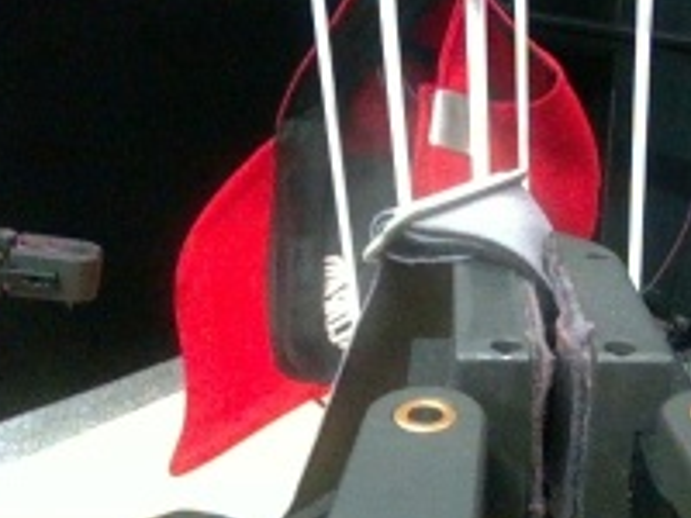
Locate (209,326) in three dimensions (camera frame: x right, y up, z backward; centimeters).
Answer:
(-7.3, -3.7, -42.7)

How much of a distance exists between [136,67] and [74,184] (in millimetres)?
227

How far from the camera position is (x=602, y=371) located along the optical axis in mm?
76

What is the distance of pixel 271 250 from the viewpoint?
41.0 cm

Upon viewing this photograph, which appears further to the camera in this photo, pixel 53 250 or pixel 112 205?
pixel 112 205

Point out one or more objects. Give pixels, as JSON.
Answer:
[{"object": "rack", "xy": [475, 60]}, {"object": "visor", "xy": [468, 226]}]

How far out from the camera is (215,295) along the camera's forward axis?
428 mm

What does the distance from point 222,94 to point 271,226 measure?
1.094 m

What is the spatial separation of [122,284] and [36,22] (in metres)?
0.487

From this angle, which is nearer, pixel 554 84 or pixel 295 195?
pixel 554 84

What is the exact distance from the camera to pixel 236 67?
1447 millimetres

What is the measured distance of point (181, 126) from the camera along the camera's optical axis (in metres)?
1.428

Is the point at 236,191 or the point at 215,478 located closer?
the point at 236,191

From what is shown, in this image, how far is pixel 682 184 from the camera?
155.3 centimetres

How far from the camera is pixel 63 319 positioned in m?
1.458

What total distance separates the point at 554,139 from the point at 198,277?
0.225m

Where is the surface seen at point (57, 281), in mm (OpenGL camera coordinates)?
(-136, -11, -384)

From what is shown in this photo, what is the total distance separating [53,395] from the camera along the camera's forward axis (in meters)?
1.501
